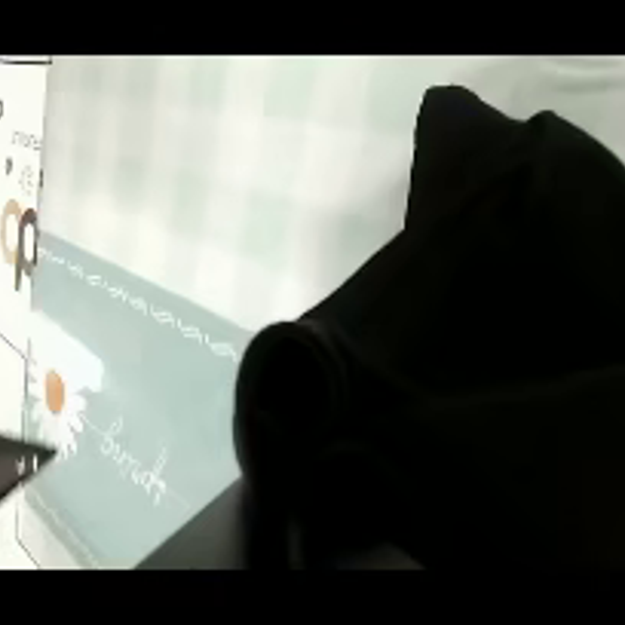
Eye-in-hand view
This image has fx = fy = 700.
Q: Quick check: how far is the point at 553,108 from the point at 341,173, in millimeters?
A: Around 103 millimeters.
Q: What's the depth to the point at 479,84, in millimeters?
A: Somewhere near 287 millimeters.
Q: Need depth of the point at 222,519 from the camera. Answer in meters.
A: It's about 0.154 meters away.
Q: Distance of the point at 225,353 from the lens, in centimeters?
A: Its depth is about 41.2 centimeters.
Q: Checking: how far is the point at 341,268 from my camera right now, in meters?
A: 0.337 meters, roughly.
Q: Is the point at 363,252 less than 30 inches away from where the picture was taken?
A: yep
